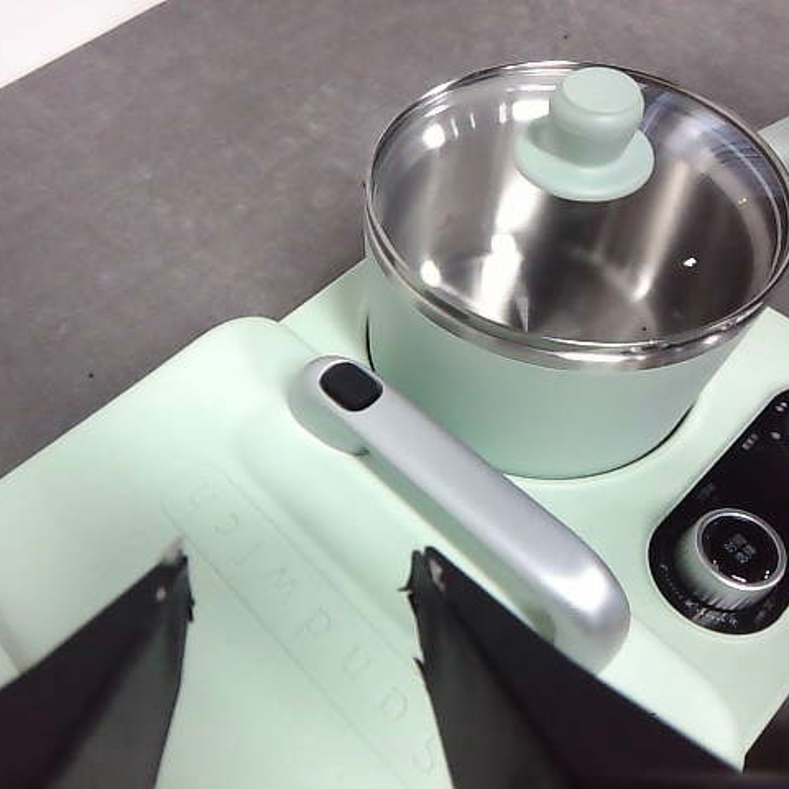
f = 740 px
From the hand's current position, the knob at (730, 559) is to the right.
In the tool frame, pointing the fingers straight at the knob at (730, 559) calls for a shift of 15.8 cm to the right and 8.4 cm down.
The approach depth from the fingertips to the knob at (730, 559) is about 13.5 cm.
